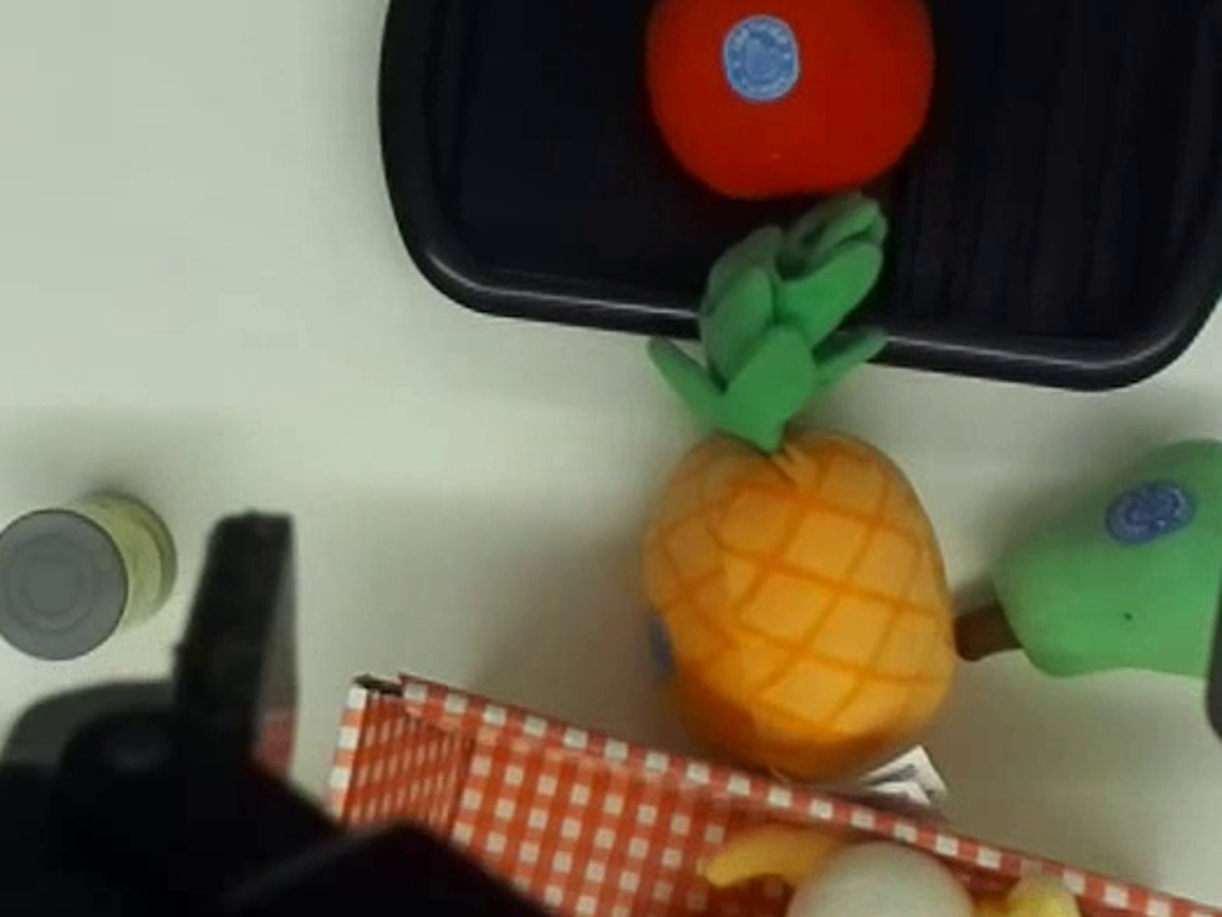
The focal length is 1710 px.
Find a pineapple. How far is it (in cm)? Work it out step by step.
Pixel: (789, 551)
Opposite edges: (651, 522), (904, 478)
Size in the image = sqrt((904 - 651)^2 + (522 - 478)^2) = 257 px
True size ≈ 6.9 cm
Distance = focal length * true size / size in the image = 1710 * 6.9 / 257 = 45.9 cm
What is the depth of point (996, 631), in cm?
50.2
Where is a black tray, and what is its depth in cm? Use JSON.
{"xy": [1069, 194], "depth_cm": 50.9}
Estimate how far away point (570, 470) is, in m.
0.532
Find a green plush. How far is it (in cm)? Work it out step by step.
Pixel: (1111, 575)
Opposite edges: (1069, 675), (1184, 441)
Size in the image = sqrt((1184 - 1069)^2 + (675 - 441)^2) = 261 px
True size ≈ 7.4 cm
Distance = focal length * true size / size in the image = 1710 * 7.4 / 261 = 48.5 cm
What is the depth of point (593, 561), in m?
0.532
